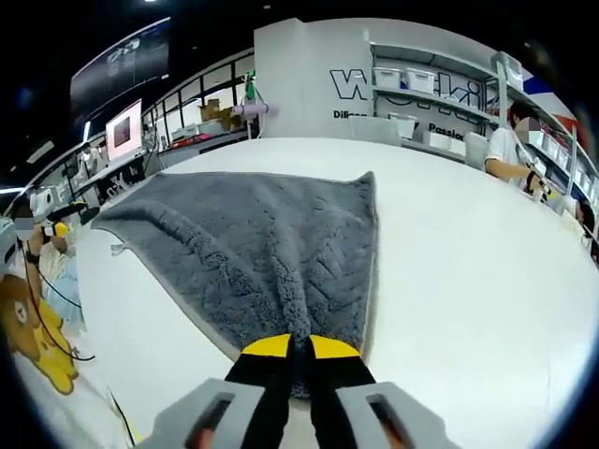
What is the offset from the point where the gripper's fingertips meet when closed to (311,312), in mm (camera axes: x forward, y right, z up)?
(0, -4, 6)

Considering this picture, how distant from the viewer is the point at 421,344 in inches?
4.22

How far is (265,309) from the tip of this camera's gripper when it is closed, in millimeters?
37

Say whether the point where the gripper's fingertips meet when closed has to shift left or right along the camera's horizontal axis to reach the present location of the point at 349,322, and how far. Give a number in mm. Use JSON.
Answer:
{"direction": "right", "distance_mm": 21}

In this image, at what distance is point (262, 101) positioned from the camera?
204.5 cm

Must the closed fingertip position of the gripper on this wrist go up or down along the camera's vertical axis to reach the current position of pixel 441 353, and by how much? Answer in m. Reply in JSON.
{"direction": "down", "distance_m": 0.026}

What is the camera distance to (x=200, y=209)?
0.918 ft

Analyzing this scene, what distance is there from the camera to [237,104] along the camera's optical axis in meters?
2.972

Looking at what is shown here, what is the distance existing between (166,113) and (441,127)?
19.538ft

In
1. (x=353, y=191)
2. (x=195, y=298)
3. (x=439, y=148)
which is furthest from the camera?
(x=439, y=148)

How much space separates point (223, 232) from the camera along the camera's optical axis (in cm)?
21.8

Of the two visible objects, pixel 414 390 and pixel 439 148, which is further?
pixel 439 148

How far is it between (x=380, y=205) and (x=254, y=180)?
0.774ft

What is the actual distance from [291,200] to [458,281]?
23.3 cm

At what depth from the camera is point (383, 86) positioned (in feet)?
4.570

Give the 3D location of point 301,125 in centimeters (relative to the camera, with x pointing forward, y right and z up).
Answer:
(239.1, 1.4, 156.5)

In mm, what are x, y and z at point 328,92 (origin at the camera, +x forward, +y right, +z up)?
(2030, 366, 1926)

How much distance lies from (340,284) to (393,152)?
0.746 metres

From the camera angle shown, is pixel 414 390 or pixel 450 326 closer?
pixel 414 390

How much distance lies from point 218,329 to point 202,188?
32.4cm

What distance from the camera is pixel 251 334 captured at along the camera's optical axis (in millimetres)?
119

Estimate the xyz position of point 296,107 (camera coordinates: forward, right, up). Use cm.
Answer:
(223.9, -6.2, 179.7)

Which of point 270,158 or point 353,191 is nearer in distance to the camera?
point 353,191

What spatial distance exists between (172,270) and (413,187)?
433mm

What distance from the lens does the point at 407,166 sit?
0.498 meters

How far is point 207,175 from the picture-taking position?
1.449ft

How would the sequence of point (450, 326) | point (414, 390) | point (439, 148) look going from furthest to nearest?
point (439, 148) > point (450, 326) > point (414, 390)
